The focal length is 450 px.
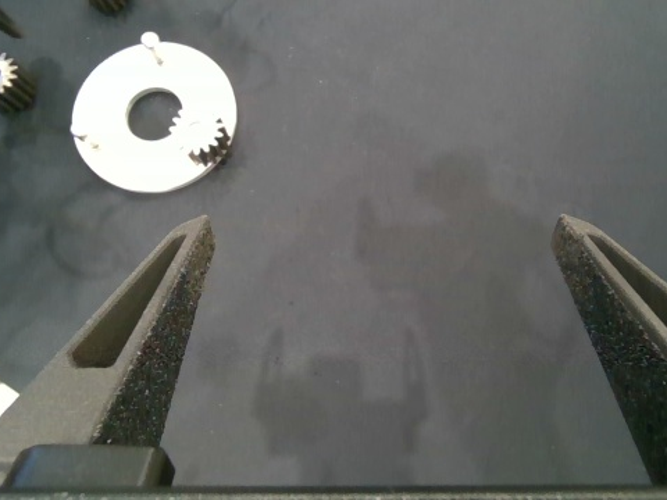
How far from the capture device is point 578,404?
0.345 meters

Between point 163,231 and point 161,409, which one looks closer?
point 161,409

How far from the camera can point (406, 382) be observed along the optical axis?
349 millimetres

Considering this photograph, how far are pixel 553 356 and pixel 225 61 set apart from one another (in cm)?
37.4

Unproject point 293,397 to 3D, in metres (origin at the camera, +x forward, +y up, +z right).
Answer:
(0.346, -0.114, -0.030)

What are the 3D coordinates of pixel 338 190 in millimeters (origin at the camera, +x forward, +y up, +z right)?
(379, 49, 4)

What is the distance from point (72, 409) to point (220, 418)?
29.4 cm

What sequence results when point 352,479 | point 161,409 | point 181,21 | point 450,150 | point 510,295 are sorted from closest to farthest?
point 161,409 < point 352,479 < point 510,295 < point 450,150 < point 181,21

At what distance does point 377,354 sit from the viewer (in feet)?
1.158

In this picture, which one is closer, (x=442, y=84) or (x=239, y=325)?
(x=239, y=325)

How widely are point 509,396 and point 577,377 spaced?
5.7 cm

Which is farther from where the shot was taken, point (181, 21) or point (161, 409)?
point (181, 21)

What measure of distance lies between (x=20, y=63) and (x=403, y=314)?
1.321 feet

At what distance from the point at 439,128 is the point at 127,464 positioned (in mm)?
375

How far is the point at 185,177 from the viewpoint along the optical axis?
0.373 meters

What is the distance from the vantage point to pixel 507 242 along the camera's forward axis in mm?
371

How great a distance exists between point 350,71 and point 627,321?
14.16 inches

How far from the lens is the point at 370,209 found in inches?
14.81

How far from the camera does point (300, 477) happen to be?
0.335 m

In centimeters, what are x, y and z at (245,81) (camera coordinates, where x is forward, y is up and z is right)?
(40.0, 14.9, -7.8)

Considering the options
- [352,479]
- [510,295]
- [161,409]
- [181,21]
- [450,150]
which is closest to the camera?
[161,409]

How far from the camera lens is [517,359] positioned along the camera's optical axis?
352 mm

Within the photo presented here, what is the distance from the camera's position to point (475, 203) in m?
0.378
